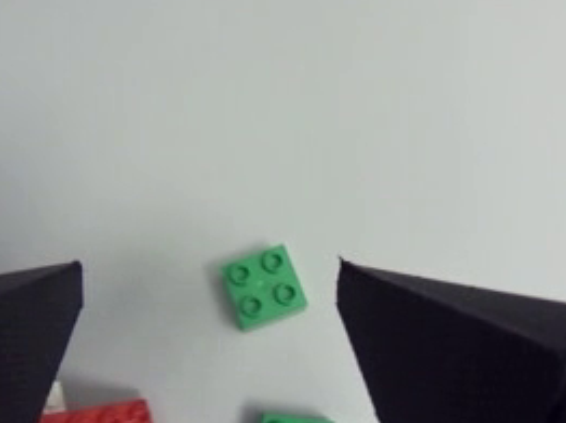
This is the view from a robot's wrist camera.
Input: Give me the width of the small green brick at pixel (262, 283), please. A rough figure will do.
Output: I'd say 30 mm.
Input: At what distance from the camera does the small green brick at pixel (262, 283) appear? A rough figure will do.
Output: Approximately 216 mm.
